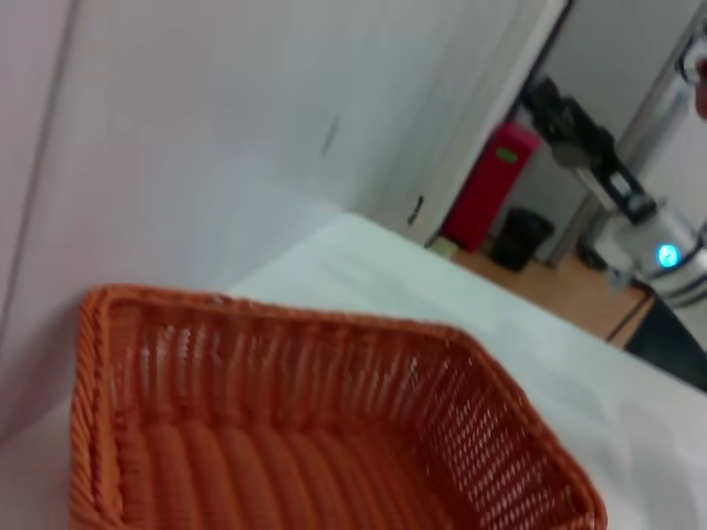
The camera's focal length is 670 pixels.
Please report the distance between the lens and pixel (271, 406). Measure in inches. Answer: 20.8
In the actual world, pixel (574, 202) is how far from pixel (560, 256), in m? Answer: 0.283
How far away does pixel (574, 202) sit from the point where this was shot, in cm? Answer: 332.4
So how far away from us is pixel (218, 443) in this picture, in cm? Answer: 48.3
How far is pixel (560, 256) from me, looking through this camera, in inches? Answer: 134.5
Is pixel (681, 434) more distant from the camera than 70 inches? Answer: no
